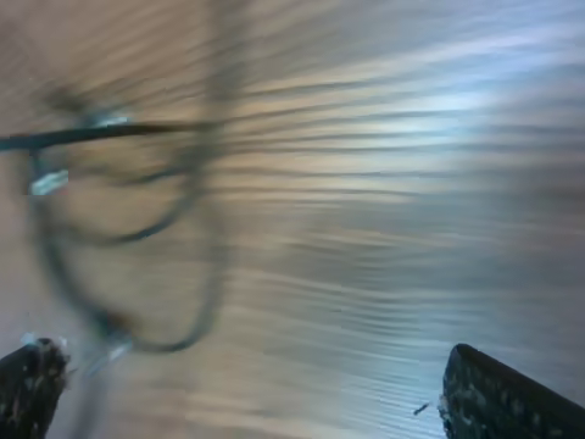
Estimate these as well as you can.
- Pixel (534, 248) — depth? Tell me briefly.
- It's about 14.0 cm away.
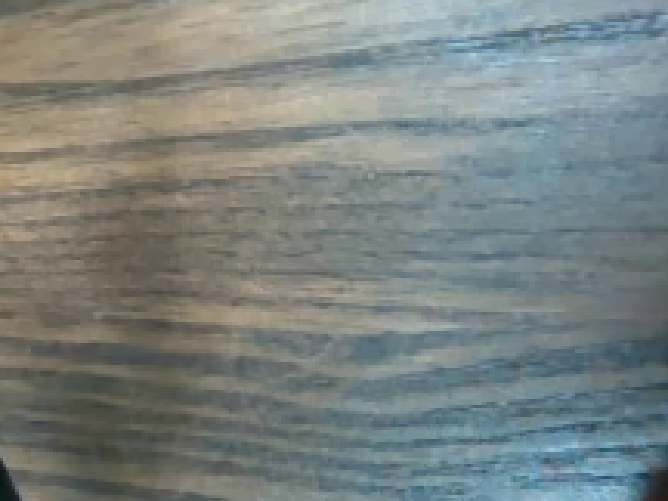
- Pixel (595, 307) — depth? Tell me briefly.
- It's about 10.1 cm away.
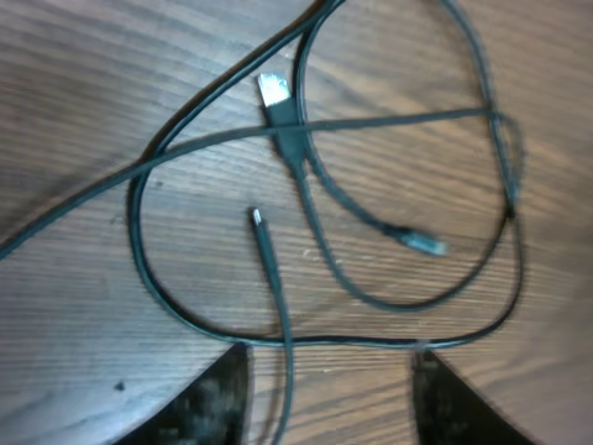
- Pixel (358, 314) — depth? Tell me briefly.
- It's about 22.9 cm away.
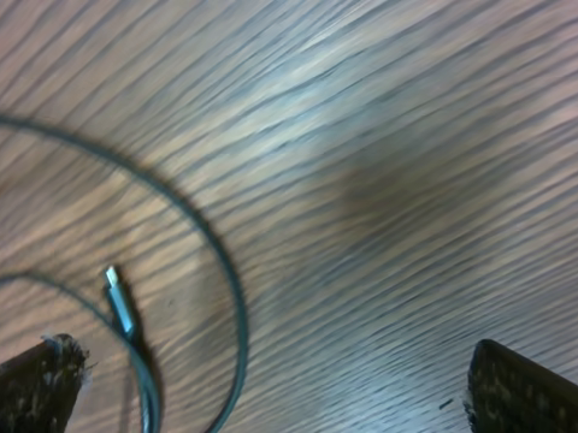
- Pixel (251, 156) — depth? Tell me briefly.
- It's about 15.2 cm away.
